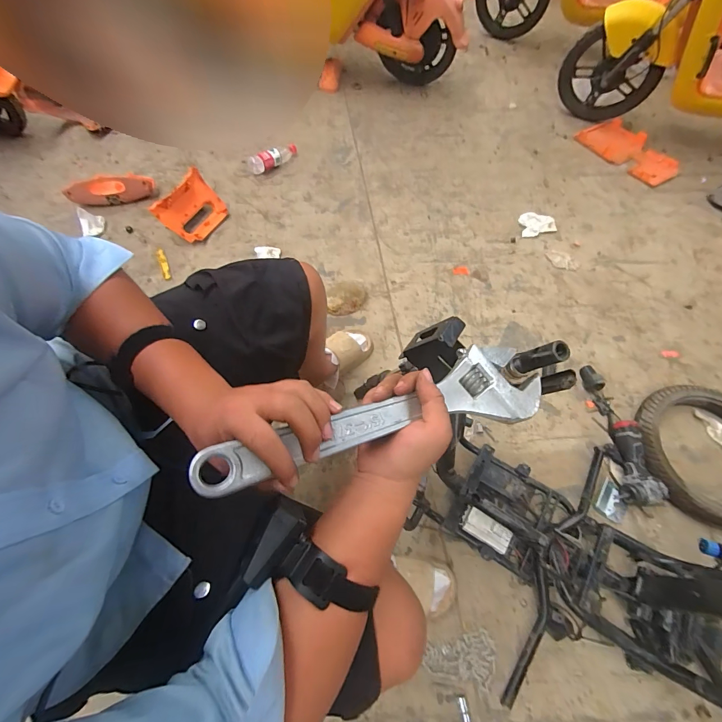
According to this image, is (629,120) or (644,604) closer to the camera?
(644,604)

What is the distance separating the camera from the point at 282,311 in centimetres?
53.8

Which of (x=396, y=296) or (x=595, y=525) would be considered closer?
(x=595, y=525)

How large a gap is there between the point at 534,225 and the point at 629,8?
2.967ft

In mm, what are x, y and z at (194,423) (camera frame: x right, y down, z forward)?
(-149, 56, 326)

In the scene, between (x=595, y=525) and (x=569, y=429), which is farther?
(x=569, y=429)

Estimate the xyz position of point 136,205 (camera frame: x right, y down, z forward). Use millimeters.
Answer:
(-822, -571, 1337)

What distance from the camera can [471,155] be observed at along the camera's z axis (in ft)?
5.06

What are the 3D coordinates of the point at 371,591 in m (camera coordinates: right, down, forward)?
(0.009, 0.201, 0.318)

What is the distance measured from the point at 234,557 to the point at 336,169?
1.46 m

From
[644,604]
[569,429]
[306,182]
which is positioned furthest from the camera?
[306,182]

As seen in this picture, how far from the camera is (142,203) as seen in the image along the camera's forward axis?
1.35m

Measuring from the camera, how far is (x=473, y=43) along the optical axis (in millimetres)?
1985

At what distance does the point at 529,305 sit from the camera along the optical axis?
1.20 metres

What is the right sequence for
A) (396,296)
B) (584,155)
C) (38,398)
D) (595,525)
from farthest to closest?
1. (584,155)
2. (396,296)
3. (595,525)
4. (38,398)

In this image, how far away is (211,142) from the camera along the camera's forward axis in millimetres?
1425

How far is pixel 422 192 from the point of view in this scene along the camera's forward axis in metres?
1.45

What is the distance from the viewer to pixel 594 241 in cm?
132.8

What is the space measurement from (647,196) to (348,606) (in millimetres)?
1851

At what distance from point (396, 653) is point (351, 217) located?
1286 mm

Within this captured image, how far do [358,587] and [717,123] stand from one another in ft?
7.63

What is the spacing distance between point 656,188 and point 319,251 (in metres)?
1.42

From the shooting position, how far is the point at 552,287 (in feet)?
4.05
